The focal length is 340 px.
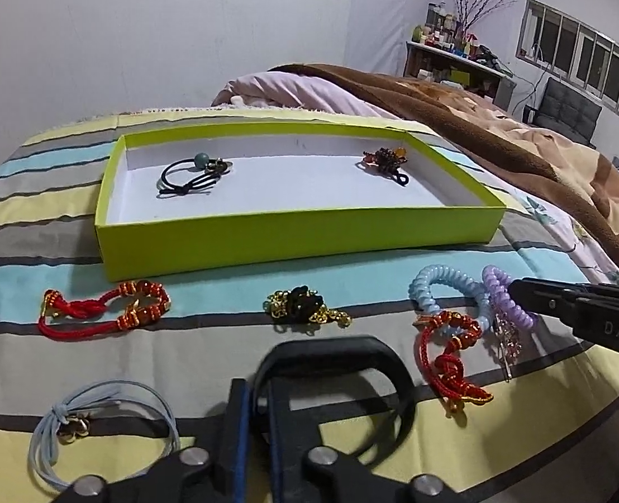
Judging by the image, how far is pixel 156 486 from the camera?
0.182 feet

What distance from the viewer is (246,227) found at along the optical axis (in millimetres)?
165

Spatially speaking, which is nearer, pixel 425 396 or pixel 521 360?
pixel 425 396

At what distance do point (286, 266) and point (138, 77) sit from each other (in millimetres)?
1221

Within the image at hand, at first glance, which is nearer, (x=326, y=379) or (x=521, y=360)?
(x=326, y=379)

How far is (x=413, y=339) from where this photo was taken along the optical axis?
0.535 feet

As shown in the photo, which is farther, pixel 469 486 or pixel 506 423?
pixel 506 423

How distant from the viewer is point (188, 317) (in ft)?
0.490

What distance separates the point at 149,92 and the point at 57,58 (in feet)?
1.279

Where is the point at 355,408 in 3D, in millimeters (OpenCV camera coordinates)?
(20, 62, 128)

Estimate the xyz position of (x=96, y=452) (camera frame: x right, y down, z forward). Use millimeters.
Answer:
(-75, 72, 90)

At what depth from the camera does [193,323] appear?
0.147 m

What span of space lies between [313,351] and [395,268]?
0.097m

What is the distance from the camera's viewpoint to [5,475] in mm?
68

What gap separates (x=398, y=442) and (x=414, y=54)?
8.562ft

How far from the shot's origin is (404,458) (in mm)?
113

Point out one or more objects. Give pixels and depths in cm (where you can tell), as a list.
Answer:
- black hair tie [191, 174]
- purple coil band [507, 300]
- grey-blue hair tie [94, 427]
- lime-green tray [295, 241]: 18.3 cm
- black bracelet [395, 385]
- red knotted bracelet [451, 357]

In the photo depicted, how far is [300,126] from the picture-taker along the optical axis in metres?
0.303
